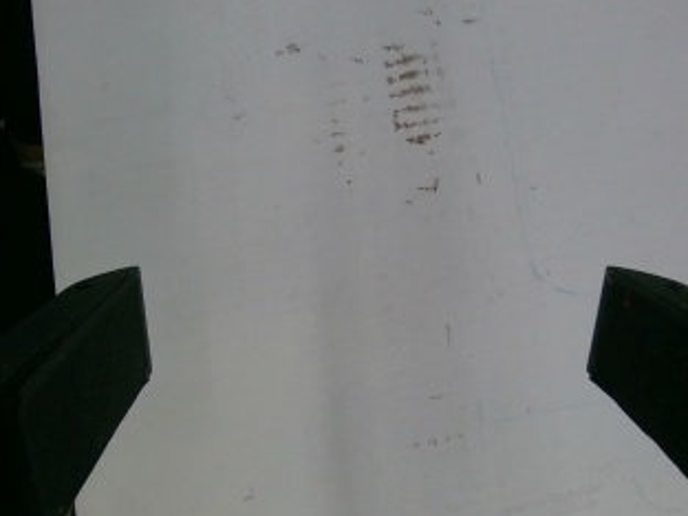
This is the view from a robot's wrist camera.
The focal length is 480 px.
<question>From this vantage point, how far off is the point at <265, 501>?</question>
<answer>11.4 in</answer>
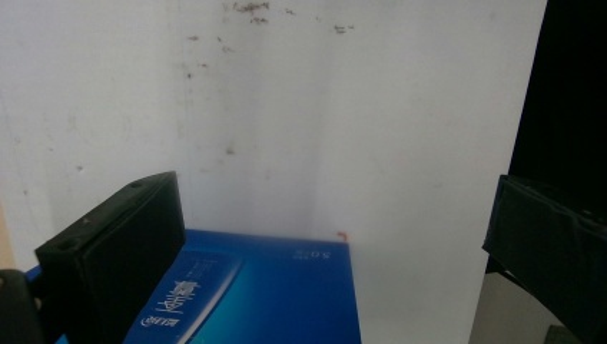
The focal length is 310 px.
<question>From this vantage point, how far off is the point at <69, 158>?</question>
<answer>12.1 in</answer>
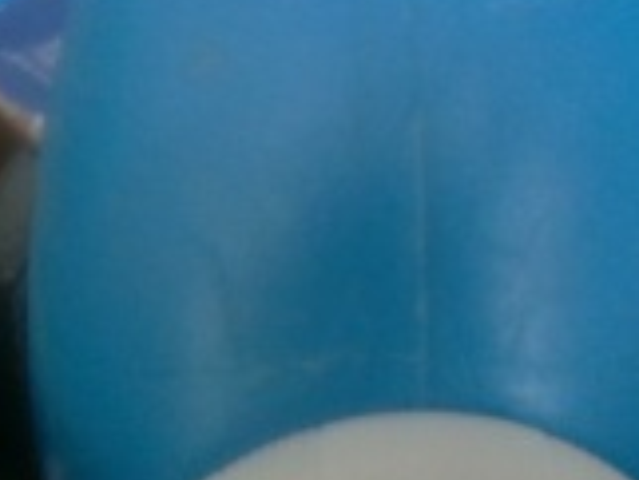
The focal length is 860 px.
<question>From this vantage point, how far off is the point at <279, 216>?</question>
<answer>2.6 in</answer>
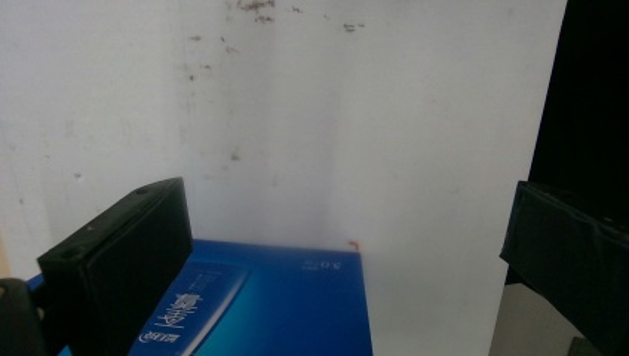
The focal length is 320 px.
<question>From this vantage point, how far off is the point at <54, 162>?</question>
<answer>11.9 in</answer>
